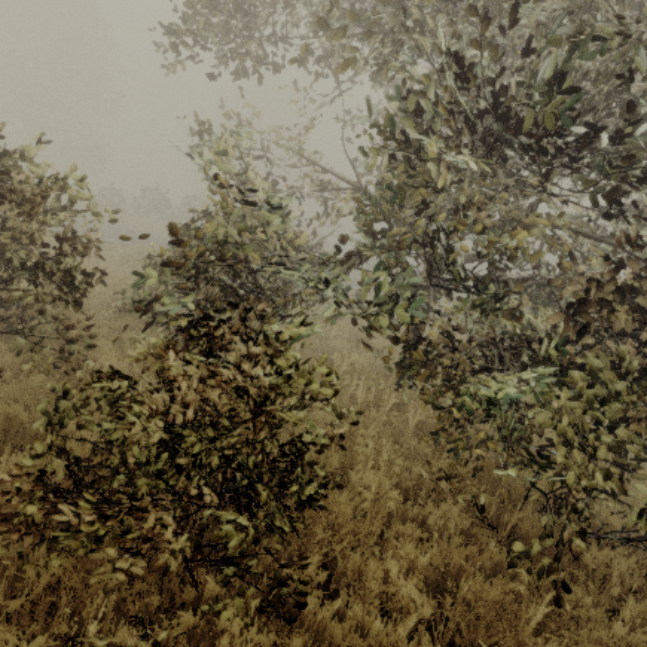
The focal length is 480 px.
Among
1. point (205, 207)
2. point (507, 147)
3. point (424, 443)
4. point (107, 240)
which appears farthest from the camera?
point (107, 240)

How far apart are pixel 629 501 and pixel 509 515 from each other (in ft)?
10.2

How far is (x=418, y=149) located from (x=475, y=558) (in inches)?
150

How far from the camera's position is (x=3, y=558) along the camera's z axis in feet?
11.6

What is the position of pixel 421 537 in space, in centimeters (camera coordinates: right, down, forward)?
(114, 241, 545)

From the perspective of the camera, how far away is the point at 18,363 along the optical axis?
6.55 metres

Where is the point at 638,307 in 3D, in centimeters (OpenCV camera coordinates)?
(286, -15, 402)

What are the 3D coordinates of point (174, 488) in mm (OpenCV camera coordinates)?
(-877, 988, 3063)

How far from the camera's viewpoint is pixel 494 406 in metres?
4.08

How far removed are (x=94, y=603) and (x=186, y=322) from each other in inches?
71.9

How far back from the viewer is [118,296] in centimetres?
1006

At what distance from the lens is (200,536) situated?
4503mm

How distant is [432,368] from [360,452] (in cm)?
137

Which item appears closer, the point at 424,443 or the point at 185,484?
the point at 185,484

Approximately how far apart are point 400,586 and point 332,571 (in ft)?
2.40

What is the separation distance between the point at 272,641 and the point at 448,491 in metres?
2.51

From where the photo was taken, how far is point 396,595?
3.99m

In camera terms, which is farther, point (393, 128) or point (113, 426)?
point (393, 128)

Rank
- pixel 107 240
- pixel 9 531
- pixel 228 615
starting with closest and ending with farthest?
pixel 228 615
pixel 9 531
pixel 107 240

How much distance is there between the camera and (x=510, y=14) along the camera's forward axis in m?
3.22

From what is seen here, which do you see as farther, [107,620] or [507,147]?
[507,147]
